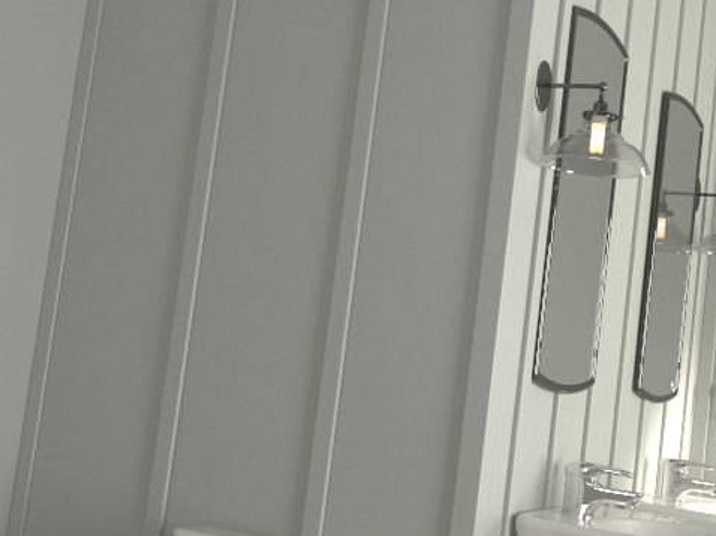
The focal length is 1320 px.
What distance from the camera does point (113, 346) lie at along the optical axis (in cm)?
312

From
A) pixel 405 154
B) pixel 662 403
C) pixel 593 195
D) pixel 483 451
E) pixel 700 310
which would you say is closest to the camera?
pixel 483 451

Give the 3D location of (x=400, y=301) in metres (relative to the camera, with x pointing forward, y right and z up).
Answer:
(2.79, 0.09, -0.07)

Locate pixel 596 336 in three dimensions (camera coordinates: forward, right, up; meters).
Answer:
(3.21, 0.58, -0.17)

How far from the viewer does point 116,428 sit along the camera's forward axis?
3089mm

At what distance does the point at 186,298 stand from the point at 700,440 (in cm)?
194

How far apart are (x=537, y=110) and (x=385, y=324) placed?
558 millimetres

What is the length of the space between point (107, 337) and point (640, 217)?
1.41m

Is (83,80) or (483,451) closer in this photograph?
(483,451)

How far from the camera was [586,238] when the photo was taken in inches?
122

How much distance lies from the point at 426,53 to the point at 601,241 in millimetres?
699

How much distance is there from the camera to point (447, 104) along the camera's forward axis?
2.79 m

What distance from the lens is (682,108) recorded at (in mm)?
3764

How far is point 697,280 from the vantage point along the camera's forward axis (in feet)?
13.5

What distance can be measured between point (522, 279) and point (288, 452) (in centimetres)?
63

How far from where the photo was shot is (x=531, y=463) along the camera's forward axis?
9.59ft

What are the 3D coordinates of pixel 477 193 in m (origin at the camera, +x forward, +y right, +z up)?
(2.74, 0.25, 0.15)

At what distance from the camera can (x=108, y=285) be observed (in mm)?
3149

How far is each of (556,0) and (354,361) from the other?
897 mm

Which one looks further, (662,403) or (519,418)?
(662,403)

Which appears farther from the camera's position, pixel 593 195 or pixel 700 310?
pixel 700 310

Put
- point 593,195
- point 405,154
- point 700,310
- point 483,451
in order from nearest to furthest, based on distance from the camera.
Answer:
1. point 483,451
2. point 405,154
3. point 593,195
4. point 700,310

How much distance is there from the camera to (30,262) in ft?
10.4
